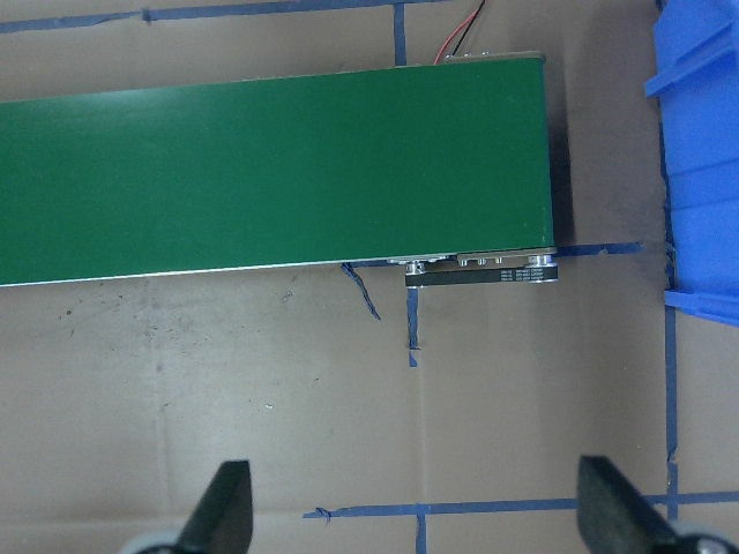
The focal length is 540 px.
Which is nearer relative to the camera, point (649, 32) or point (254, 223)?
point (254, 223)

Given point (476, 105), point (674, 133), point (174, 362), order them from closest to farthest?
point (476, 105) < point (674, 133) < point (174, 362)

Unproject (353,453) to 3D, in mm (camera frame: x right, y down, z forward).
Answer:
(-17, 168, 512)

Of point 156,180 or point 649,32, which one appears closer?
point 156,180

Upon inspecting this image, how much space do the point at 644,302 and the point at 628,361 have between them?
0.06 m

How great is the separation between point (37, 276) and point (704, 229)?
0.55 metres

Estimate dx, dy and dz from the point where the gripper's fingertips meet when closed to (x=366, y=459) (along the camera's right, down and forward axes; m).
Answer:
(-0.017, 0.117, 0.352)

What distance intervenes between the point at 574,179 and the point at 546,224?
3.82 inches

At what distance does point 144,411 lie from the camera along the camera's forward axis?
0.52 m

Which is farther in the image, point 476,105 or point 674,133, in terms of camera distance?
point 674,133

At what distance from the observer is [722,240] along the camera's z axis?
411mm

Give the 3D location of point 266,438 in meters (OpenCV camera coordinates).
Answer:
(-0.101, 0.154, 0.514)

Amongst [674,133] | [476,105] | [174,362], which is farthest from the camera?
[174,362]

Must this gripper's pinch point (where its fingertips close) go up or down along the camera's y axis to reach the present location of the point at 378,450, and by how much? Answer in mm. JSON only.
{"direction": "down", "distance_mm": 108}

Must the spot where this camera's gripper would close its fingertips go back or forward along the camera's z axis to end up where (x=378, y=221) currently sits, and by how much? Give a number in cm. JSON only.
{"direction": "forward", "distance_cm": 26.8}

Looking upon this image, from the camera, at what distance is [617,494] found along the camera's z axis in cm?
12.3

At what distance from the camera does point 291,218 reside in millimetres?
430

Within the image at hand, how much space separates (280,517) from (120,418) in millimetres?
181

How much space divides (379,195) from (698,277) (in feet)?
0.91

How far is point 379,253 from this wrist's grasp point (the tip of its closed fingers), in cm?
27.8

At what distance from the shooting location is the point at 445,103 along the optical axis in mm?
422

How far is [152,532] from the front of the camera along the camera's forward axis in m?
0.52

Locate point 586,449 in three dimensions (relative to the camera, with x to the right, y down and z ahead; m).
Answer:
(0.201, 0.162, 0.504)

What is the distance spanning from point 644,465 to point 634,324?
13.4 centimetres

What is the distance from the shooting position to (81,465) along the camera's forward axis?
522 mm

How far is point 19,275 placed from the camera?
441 mm

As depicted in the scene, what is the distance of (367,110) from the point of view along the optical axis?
1.394 ft
